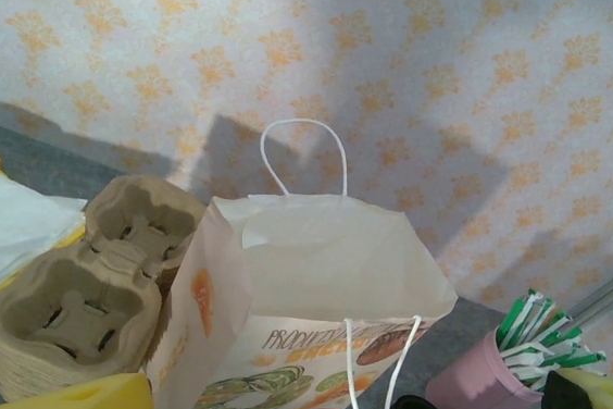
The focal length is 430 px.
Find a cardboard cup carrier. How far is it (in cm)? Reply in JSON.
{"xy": [78, 312], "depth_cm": 36.7}
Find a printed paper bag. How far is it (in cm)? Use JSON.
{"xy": [288, 276], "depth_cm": 45.1}
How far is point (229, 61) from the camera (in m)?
0.568
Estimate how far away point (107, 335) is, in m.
0.365
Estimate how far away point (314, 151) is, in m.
0.658
